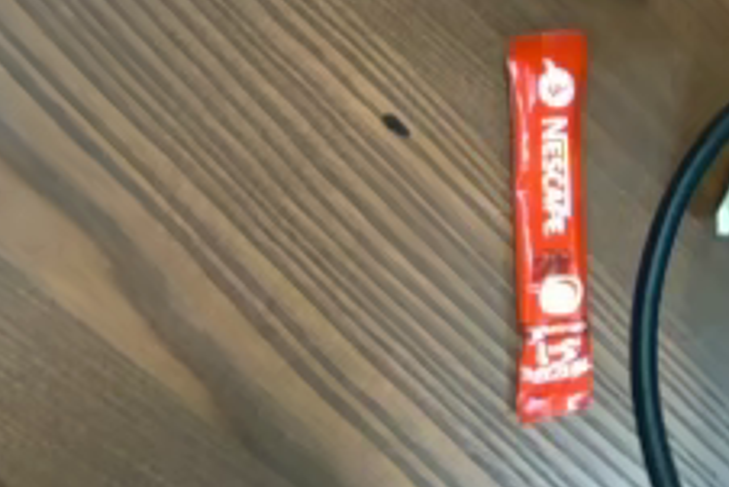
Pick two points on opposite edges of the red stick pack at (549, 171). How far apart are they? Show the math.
Actual span ≈ 15.5 cm
Edge pixels: (547, 33), (553, 414)
Span in the image = √((553 − 547)² + (414 − 33)²) = 381 px
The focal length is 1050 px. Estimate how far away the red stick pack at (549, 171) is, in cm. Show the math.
Distance = focal length × actual span / span in the image = 1050 × 15.5 / 381 = 42.7 cm
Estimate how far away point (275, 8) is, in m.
0.390
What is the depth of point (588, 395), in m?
0.436
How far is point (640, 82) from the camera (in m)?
0.437
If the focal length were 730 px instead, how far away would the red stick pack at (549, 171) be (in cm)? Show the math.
Distance = focal length × actual span / span in the image = 730 × 15.5 / 381 = 29.7 cm
